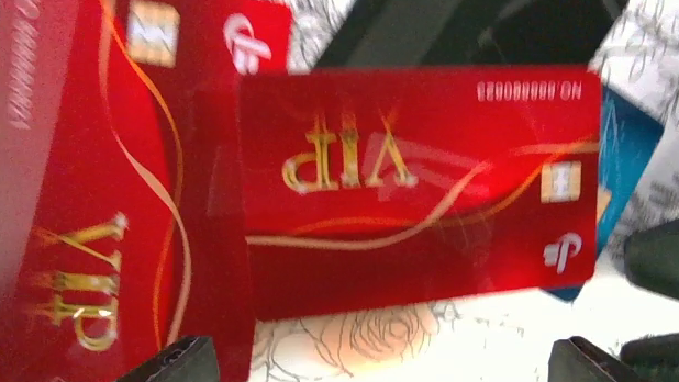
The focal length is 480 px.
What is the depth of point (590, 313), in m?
0.126
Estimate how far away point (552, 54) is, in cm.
11.3
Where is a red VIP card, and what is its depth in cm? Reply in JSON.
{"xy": [421, 169], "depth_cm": 10.7}
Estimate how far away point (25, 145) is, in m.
0.092
